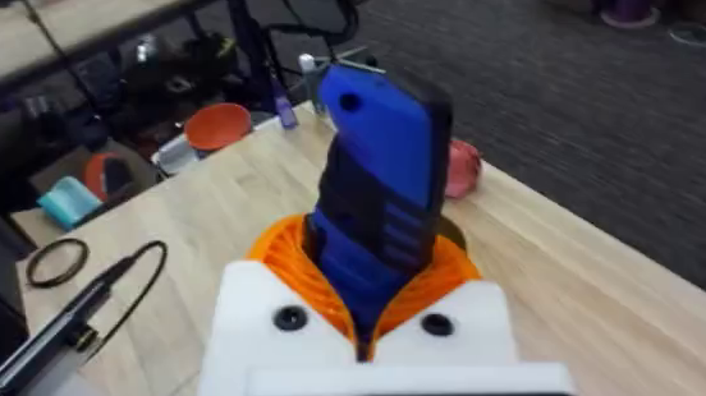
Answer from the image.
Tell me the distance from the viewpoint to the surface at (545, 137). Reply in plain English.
Maybe 2.20 metres.
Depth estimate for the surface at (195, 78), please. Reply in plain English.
Estimated at 2.58 metres.
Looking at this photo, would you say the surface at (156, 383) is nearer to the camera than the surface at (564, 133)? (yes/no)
yes
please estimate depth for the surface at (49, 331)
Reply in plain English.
I'd estimate 0.34 metres.
